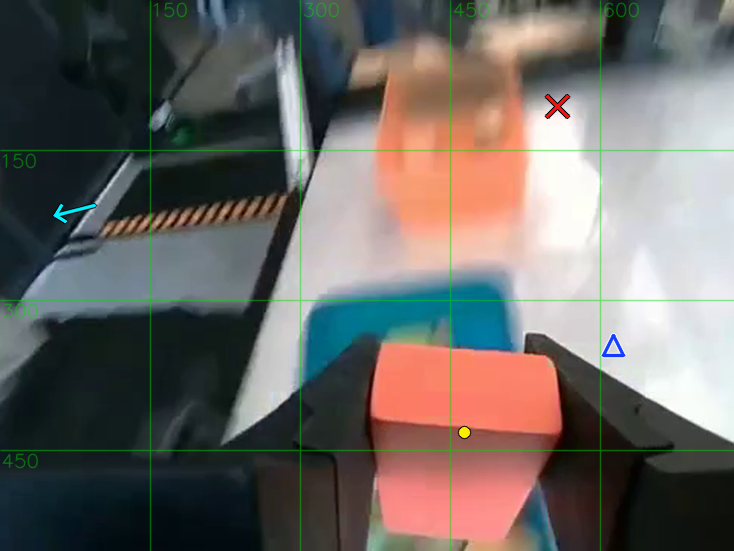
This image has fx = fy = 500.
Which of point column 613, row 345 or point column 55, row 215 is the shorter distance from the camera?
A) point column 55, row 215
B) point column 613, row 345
B) point column 613, row 345
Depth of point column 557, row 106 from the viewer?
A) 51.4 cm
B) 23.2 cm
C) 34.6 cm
A) 51.4 cm
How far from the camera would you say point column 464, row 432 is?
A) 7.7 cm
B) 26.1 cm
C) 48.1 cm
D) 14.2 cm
A) 7.7 cm
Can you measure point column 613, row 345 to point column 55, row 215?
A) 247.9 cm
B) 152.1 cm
A) 247.9 cm
